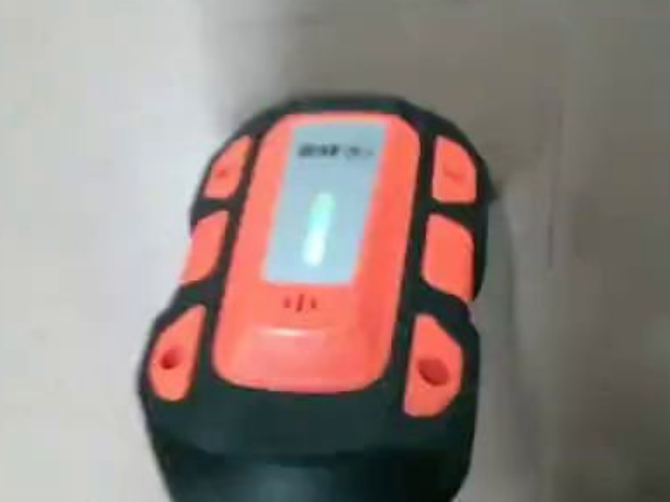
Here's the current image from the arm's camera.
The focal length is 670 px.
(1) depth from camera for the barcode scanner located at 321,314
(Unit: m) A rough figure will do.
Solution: 0.12 metres
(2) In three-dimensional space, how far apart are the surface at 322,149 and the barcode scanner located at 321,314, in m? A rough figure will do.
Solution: 0.04 metres
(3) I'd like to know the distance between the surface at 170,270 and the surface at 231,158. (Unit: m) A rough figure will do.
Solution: 0.07 metres
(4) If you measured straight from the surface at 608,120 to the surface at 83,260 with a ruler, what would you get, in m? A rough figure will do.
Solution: 0.16 metres
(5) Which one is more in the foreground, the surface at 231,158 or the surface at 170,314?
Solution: the surface at 170,314
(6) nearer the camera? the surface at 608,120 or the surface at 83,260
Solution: the surface at 608,120
